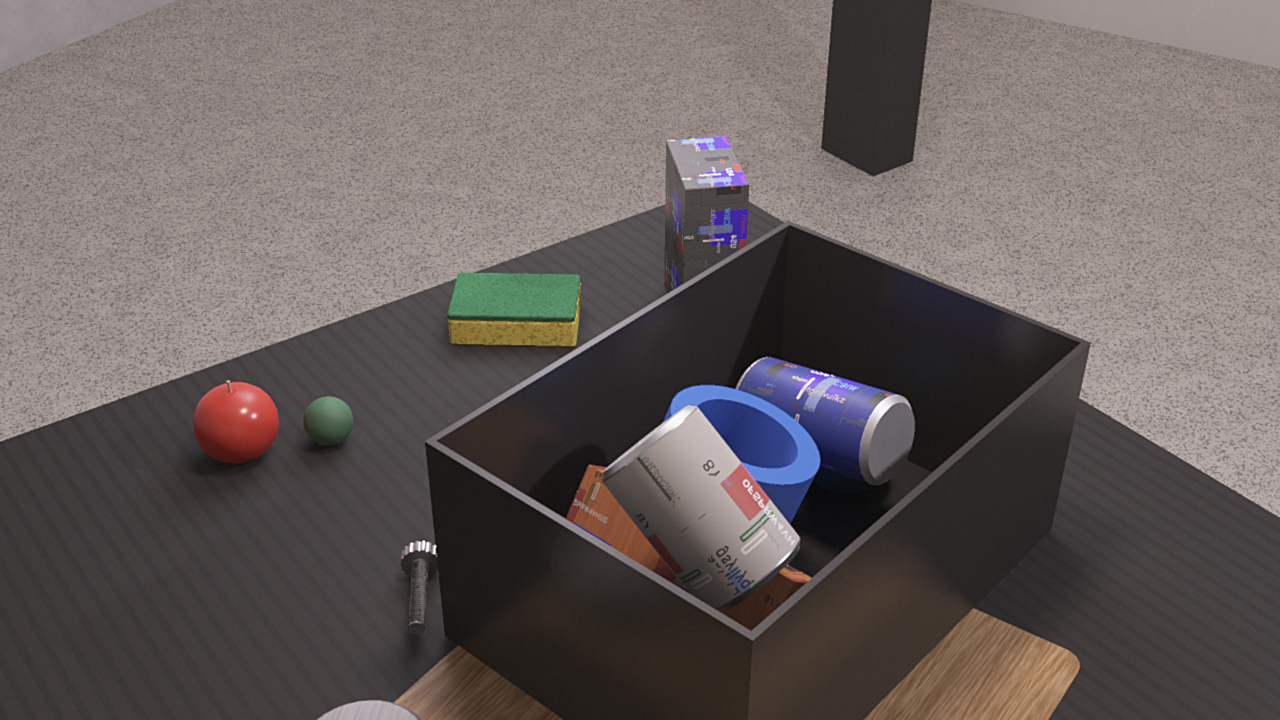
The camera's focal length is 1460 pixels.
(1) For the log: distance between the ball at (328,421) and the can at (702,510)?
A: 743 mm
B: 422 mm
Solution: B: 422 mm
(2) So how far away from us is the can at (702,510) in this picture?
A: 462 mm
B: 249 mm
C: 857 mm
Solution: C: 857 mm
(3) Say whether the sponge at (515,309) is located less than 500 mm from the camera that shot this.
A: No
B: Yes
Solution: A: No
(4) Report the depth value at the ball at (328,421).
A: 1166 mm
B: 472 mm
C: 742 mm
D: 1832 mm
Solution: A: 1166 mm
